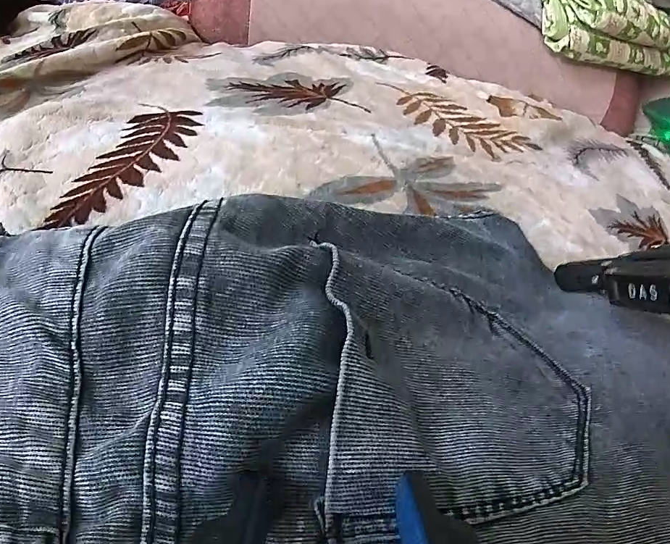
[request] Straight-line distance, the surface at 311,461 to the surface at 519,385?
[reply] 9.7 centimetres
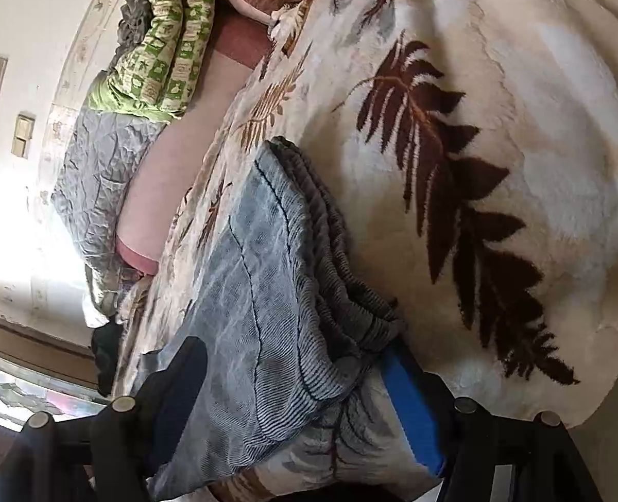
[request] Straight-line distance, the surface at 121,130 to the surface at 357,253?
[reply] 77.9 centimetres
